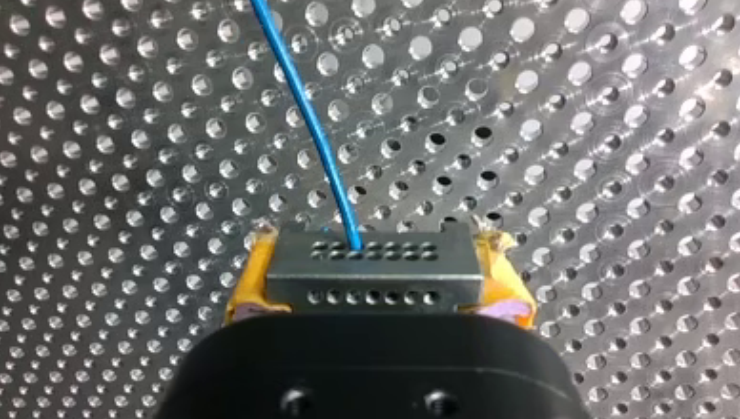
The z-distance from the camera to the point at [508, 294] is 11.2 centimeters.
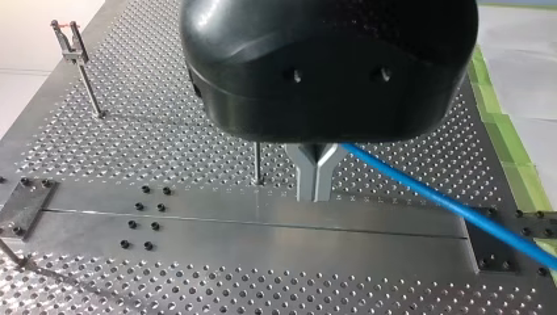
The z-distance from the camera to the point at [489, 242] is 52.9 centimeters.
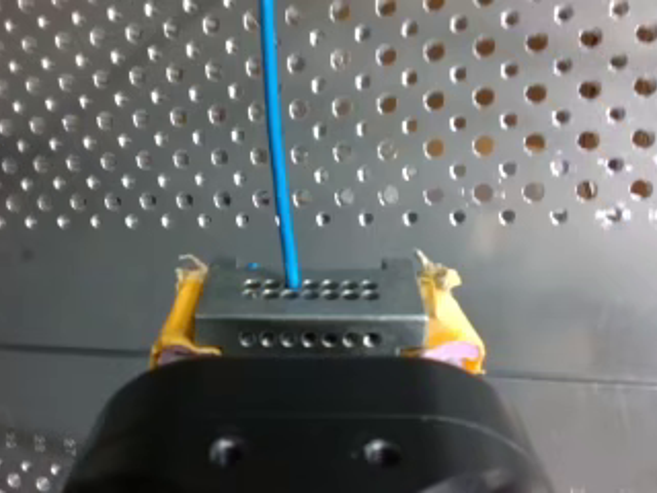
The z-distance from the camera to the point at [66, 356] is 35.1 centimeters.
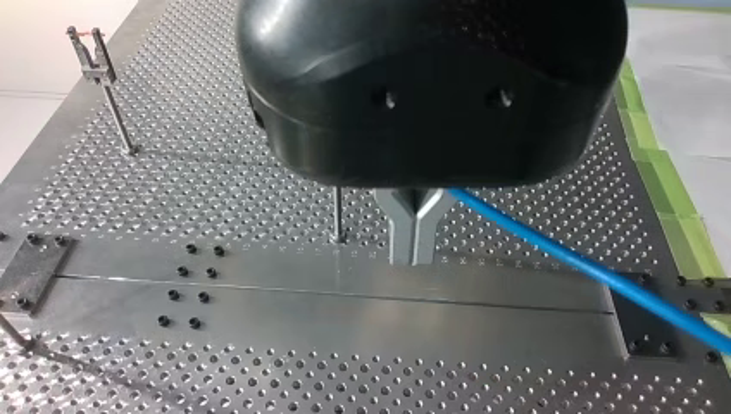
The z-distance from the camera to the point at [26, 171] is 64.8 centimeters.
